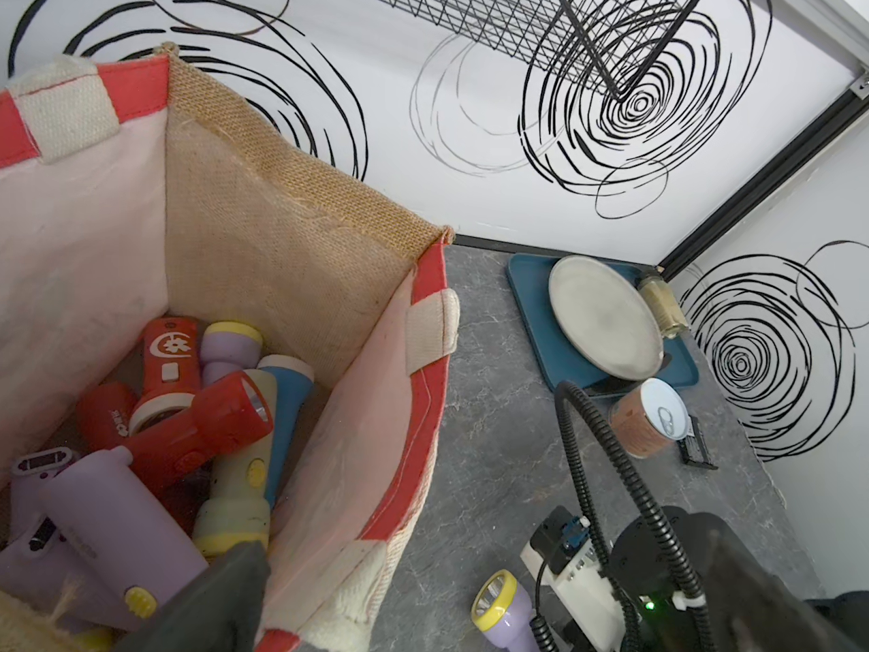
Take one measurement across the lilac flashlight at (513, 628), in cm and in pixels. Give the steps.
Real span ≈ 3.9 cm
Edge pixels: (494, 645), (533, 612)
Span in pixels = √((533 - 494)² + (645 - 612)²) = 51 px
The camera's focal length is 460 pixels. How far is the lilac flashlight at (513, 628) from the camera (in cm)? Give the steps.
Distance from the camera = focal length · real span / span in pixels = 460 · 3.9 / 51 = 35.2 cm
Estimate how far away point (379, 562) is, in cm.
16.5
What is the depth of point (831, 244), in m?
0.680
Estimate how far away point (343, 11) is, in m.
0.429
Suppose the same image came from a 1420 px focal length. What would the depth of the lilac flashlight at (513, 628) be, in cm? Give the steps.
Distance from the camera = focal length · real span / span in pixels = 1420 · 3.9 / 51 = 108.6 cm
